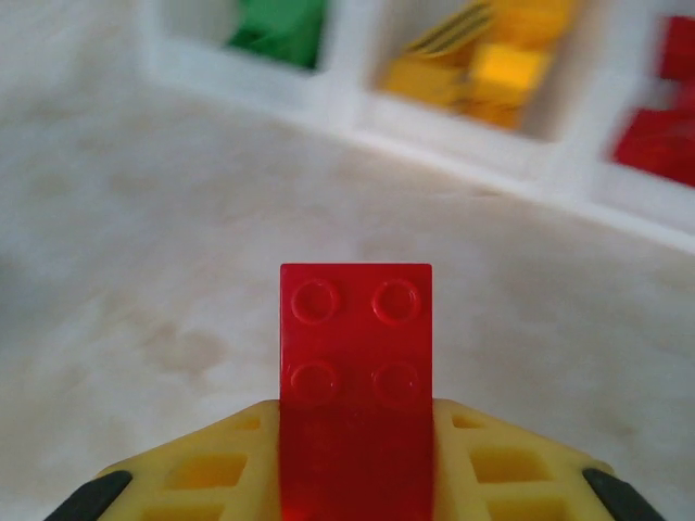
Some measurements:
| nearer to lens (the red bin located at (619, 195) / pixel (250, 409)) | pixel (250, 409) |
